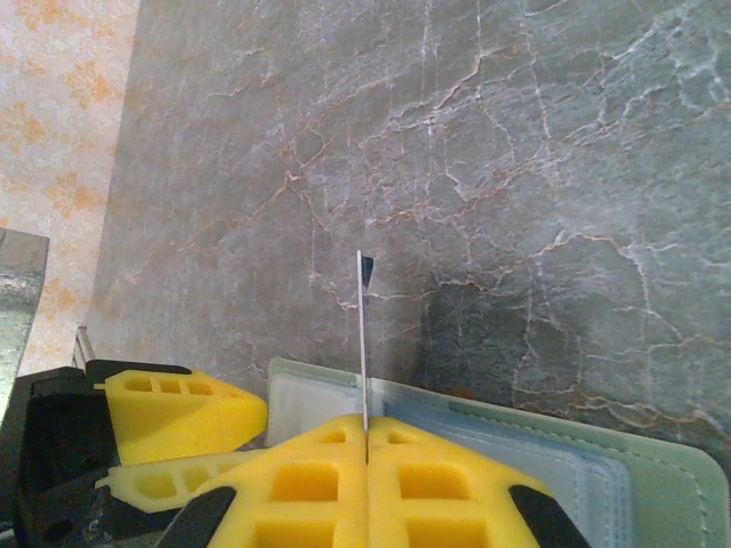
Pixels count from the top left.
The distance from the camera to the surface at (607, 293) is 9.5 cm.
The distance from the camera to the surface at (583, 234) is 10.0 cm.
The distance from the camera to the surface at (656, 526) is 8.4 cm.
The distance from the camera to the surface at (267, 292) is 20.9 cm.
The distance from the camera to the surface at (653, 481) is 8.5 cm.
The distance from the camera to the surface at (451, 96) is 13.4 cm.
